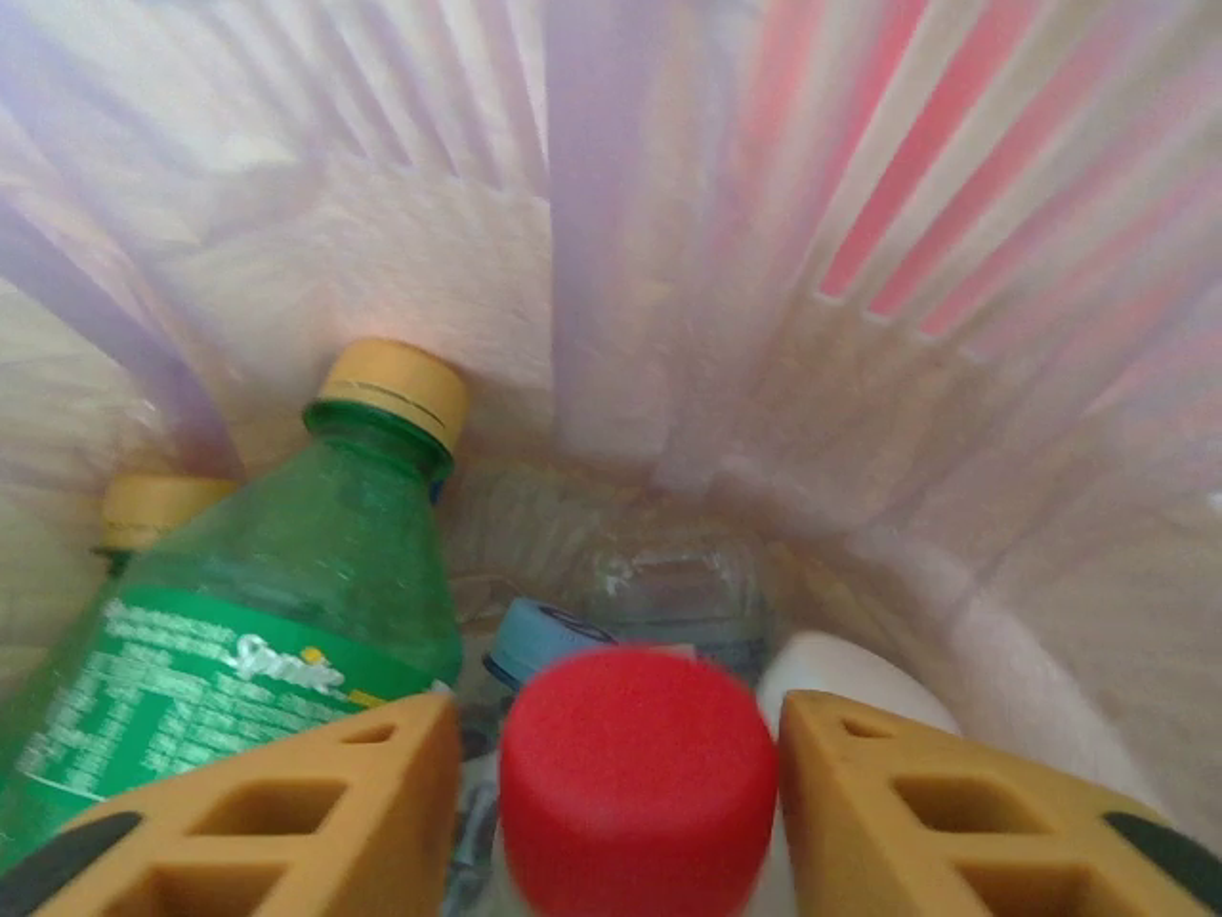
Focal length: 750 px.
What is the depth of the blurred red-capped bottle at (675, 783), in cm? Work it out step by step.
Actual span ≈ 2.8 cm
Edges: (503, 783), (776, 783)
Apparent span = 776 - 503 = 273 px
Distance = focal length · actual span / apparent span = 750 · 2.8 / 273 = 7.7 cm
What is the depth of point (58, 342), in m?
0.137
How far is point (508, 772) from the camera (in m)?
0.077
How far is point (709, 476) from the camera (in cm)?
17.1
